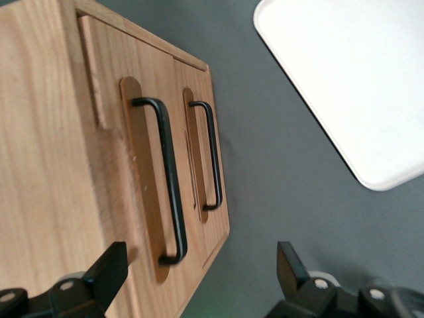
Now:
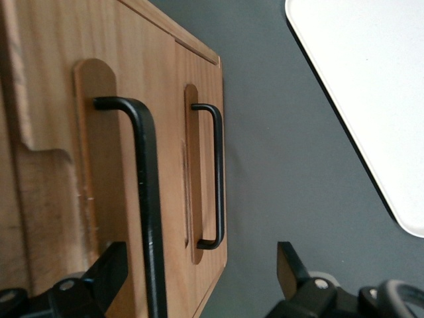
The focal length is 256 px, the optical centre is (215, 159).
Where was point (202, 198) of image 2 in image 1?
[203, 174]
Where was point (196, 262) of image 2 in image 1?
[203, 222]
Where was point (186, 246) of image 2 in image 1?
[194, 208]
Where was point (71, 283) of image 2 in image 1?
on the gripper
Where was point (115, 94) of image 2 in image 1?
[141, 96]
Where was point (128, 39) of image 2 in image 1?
[145, 62]
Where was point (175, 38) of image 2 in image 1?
[173, 56]
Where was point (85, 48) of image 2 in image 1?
[123, 70]
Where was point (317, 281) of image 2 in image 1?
on the gripper
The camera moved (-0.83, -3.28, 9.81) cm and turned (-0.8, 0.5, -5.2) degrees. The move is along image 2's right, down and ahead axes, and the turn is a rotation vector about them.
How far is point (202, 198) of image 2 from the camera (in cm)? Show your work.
Same point in image 1: (203, 174)
Lens distortion: small
Corrected for the turn = (203, 174) rotated by (0.8, -0.5, 5.2) degrees = (200, 169)
Disparity in y = 169 − 198 = -29 px
Pixels from centre = 169 − 159 = 10 px
Depth = (focal length × move down − pixels from centre × move ahead) ÷ disparity = (256 × (-3.28) − 10 × 9.81) ÷ (-29) = (-839.68 − 98.1) ÷ (-29) = -937.78 ÷ (-29) = 32.3 cm
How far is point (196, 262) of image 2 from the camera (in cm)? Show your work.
Same point in image 1: (203, 222)
Lens distortion: small
Corrected for the turn = (203, 222) rotated by (0.8, -0.5, 5.2) degrees = (195, 217)
Disparity in y = 217 − 262 = -45 px
Pixels from centre = 217 − 159 = 58 px
Depth = (focal length × move down − pixels from centre × move ahead) ÷ disparity = (256 × (-3.28) − 58 × 9.81) ÷ (-45) = (-839.68 − 568.98) ÷ (-45) = -1408.66 ÷ (-45) = 31.3 cm
